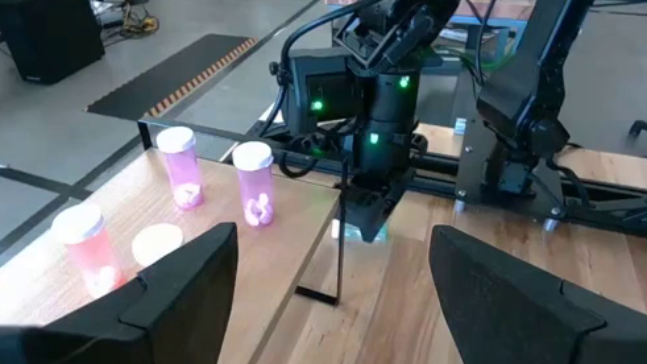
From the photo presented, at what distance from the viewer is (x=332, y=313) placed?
17.16 inches

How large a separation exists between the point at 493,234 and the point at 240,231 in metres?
0.339

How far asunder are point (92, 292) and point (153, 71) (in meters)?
3.080

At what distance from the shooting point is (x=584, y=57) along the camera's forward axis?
114.93 inches

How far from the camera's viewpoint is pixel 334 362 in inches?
15.47

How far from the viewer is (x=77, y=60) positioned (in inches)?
120.61

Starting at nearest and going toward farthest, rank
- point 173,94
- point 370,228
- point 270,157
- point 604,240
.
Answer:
point 270,157, point 370,228, point 604,240, point 173,94

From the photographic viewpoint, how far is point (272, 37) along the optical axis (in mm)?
3474

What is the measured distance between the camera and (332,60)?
1.173ft

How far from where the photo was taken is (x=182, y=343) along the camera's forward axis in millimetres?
68

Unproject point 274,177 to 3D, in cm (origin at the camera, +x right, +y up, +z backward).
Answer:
(-4.2, 0.4, -36.0)

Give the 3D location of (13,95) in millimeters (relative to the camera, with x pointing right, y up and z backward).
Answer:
(-2104, 586, -2761)

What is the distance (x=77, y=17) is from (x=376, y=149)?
3.373 meters

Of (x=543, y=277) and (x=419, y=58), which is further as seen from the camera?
(x=419, y=58)

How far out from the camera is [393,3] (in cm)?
33.6

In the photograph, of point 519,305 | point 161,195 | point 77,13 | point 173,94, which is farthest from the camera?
point 77,13

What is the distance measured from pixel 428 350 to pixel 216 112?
2.277m

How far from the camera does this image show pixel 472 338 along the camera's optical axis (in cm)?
8.8

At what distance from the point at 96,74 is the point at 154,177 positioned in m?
3.151

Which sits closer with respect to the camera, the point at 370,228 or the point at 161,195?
the point at 161,195

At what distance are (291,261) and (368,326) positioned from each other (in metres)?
0.172

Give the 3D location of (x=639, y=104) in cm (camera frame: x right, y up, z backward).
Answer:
(172.4, 42.2, -237.9)

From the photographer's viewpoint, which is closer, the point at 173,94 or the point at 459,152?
the point at 459,152
